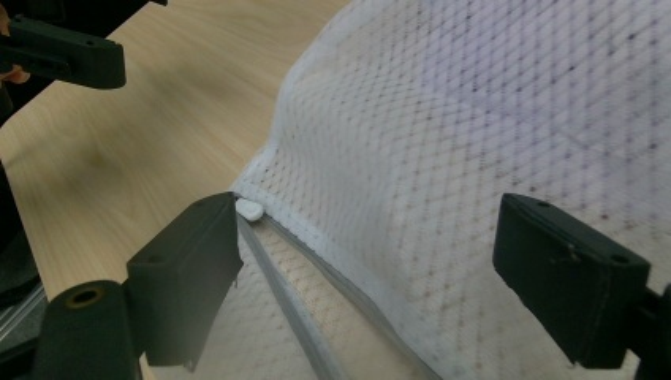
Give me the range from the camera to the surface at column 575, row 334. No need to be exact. roughly 0.07 m
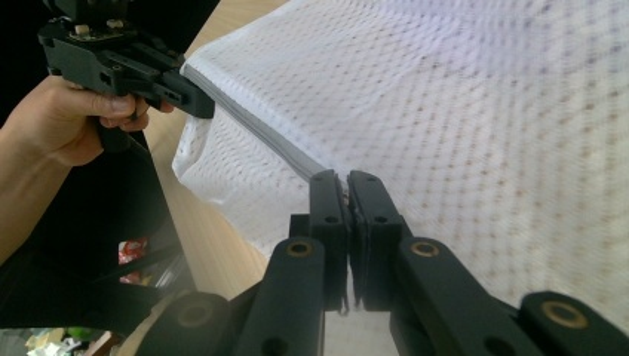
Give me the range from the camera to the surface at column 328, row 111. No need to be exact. roughly 0.17 m
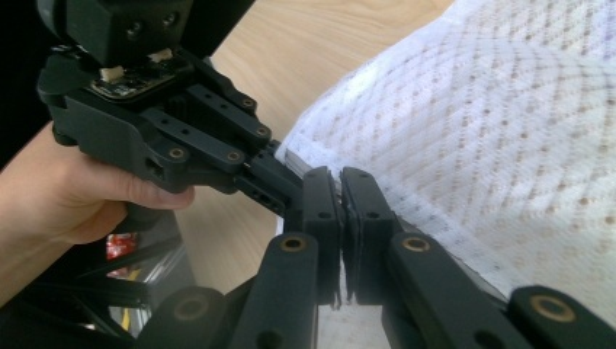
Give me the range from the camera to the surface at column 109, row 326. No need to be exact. roughly 1.23 m
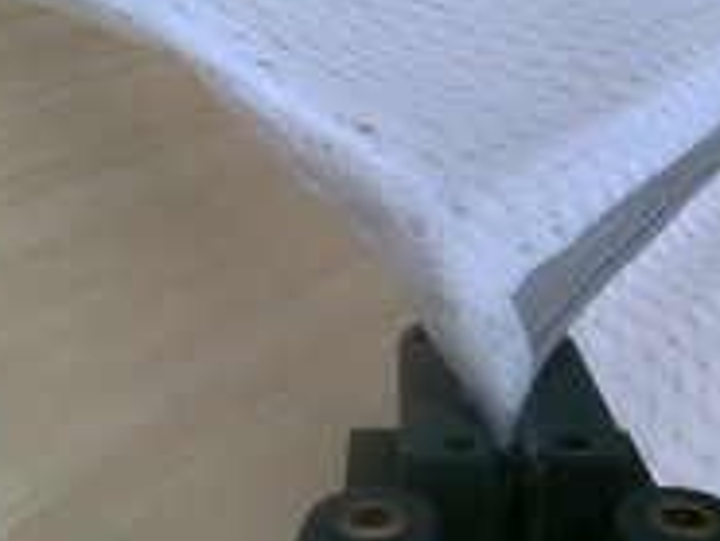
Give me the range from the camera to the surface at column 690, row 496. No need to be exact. roughly 0.07 m
